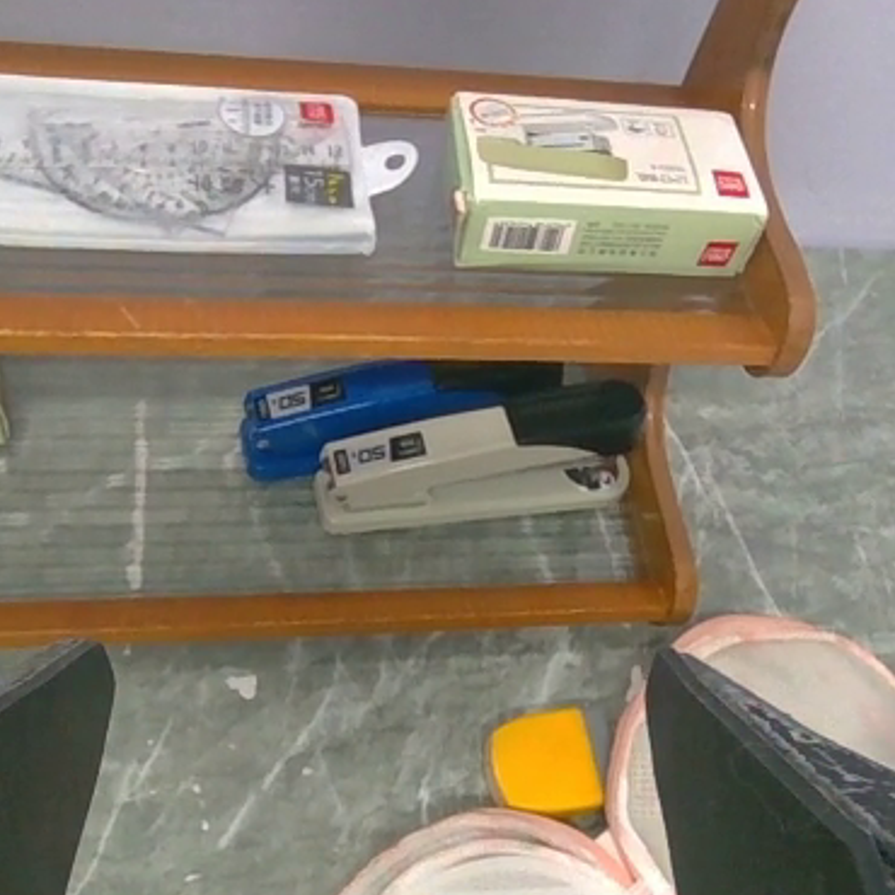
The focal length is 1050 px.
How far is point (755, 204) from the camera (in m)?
0.37
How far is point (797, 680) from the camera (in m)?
0.48
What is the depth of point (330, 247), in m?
0.37
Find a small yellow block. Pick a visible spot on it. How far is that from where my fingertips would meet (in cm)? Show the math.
Where the fingertips would meet: at (375, 669), depth: about 14.9 cm
Small yellow block: at (538, 751), depth: about 43.4 cm
Forward = object depth - fingertip depth = 43.4 - 14.9 = 28.5 cm
Right of the fingertips: about 5.6 cm
Down from the fingertips: about 6.8 cm
Straight-line distance = sqrt(forward^2 + right^2 + down^2) = sqrt(28.5^2 + 5.6^2 + 6.8^2) = 29.8 cm
